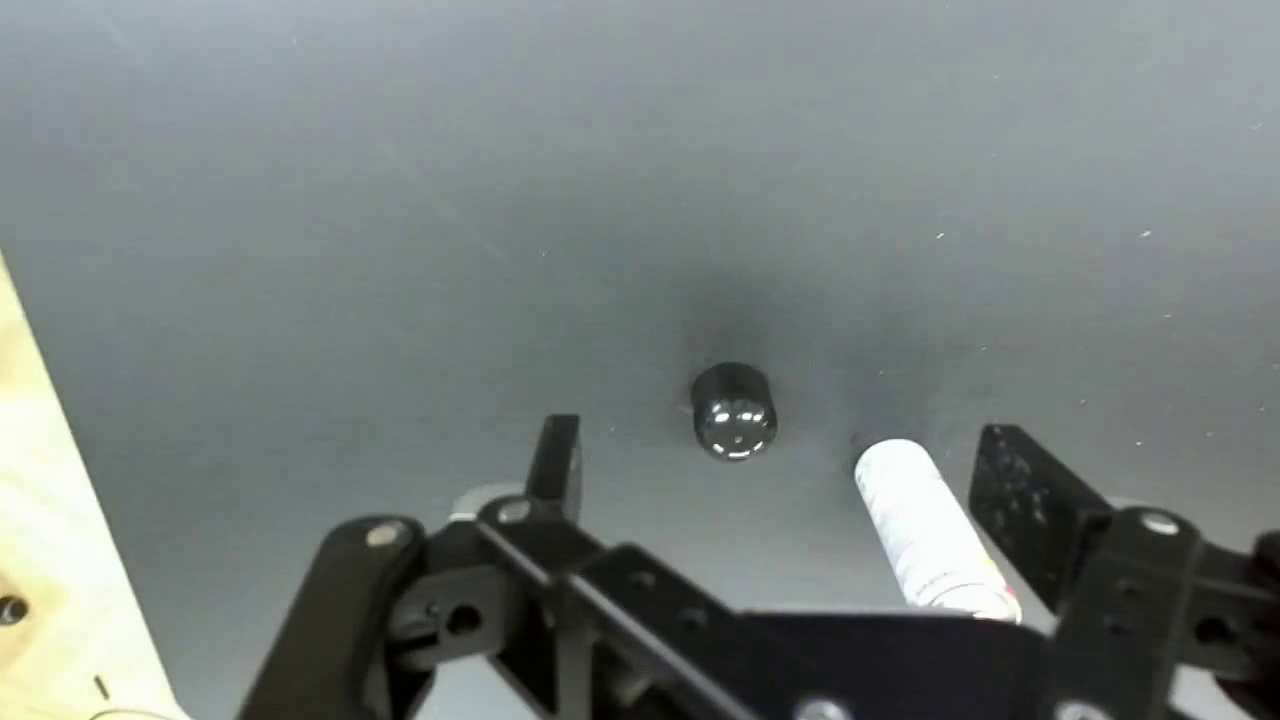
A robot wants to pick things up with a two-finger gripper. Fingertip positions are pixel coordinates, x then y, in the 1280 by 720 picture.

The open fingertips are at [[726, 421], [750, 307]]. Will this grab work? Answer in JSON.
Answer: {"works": false, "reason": "finger_hits_object"}

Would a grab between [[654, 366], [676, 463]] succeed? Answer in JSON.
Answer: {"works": false, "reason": "misses"}

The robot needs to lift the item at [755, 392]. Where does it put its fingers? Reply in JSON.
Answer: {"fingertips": [[677, 416], [787, 396]]}

